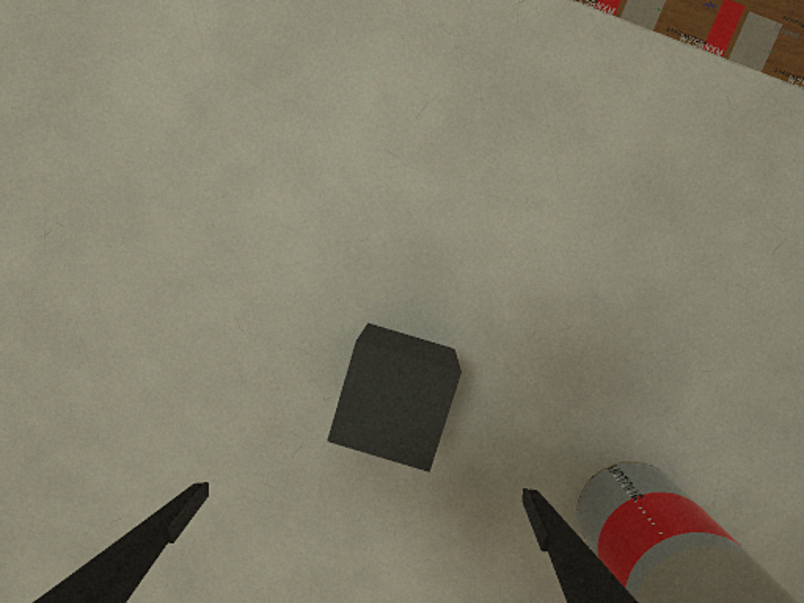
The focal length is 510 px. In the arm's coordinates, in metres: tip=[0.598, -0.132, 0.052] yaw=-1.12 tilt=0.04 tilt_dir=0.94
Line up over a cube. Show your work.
Cube: at (396, 396)
Going straight down, the gripper lands at: (385, 403)
Offset right in the picture ≈ 0.004 m
Offset up in the picture ≈ 0.003 m
Picture right, in the arm's axes = (cos(yaw), sin(yaw)) = (cos(-1.12), sin(-1.12)) = (0.436, -0.900)
Picture up, in the arm's axes = (-sin(yaw), cos(yaw)) = (0.900, 0.436)
Move = offset right × picture right + offset up × picture up = 0.004 × (0.436, -0.900) + 0.003 × (0.900, 0.436) = (0.004, -0.002) m
Goal = tip + move = (0.598, -0.132) + (0.004, -0.002) = (0.602, -0.134) m
Length of the move = √(0.004² + (-0.002)²) = 0.004 m
Lined up to begin with (within 0.02 m)? 0.004 < 0.02, so yes
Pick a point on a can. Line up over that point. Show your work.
Can: at (668, 542)
Going straight down, the gripper lands at: (385, 403)
Offset right in the picture ≈ 0.109 m
Offset up in the picture ≈ -0.044 m
Picture right, in the arm's axes = (cos(yaw), sin(yaw)) = (cos(-1.12), sin(-1.12)) = (0.436, -0.900)
Picture up, in the arm's axes = (-sin(yaw), cos(yaw)) = (0.900, 0.436)
Move = offset right × picture right + offset up × picture up = 0.109 × (0.436, -0.900) + (-0.044) × (0.900, 0.436) = (0.008, -0.117) m
Goal = tip + move = (0.598, -0.132) + (0.008, -0.117) = (0.606, -0.249) m
Length of the move = √(0.008² + (-0.117)²) = 0.117 m
Lined up to begin with (within 0.02 m)? 0.117 ≥ 0.02, so no
